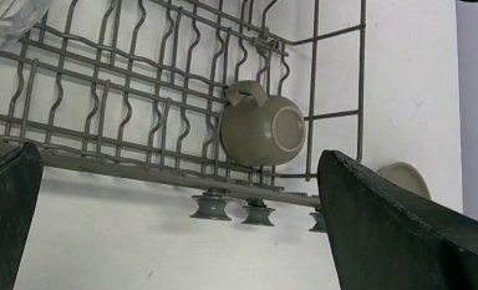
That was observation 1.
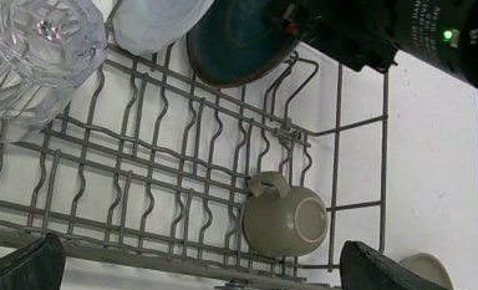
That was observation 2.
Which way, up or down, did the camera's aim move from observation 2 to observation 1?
Down.

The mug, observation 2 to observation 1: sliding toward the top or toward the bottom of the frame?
Toward the top.

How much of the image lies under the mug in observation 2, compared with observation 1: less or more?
Less.

